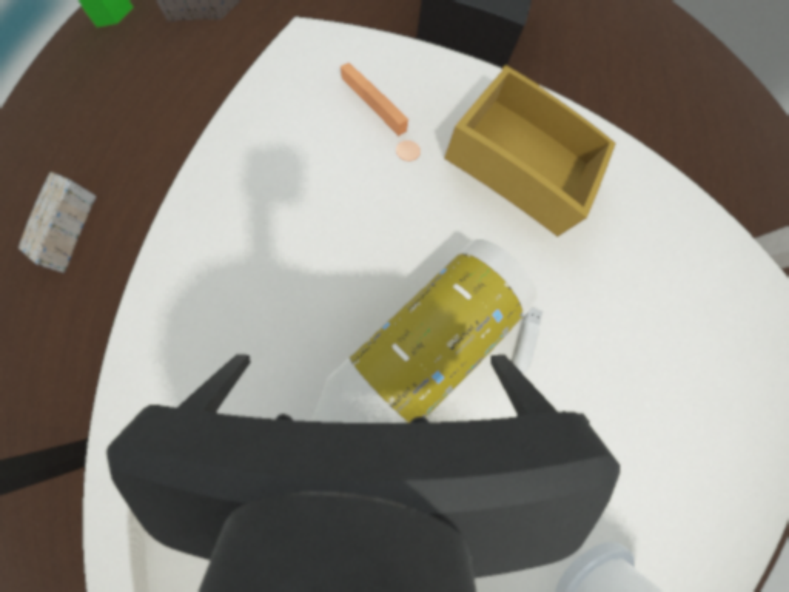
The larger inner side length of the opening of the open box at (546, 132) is 0.11 m.
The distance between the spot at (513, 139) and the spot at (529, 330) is 0.17 m.
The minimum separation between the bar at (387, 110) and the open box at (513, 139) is 0.04 m.
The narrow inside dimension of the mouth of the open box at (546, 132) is 0.08 m.
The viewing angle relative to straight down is 9°.
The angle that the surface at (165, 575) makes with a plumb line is 90°.
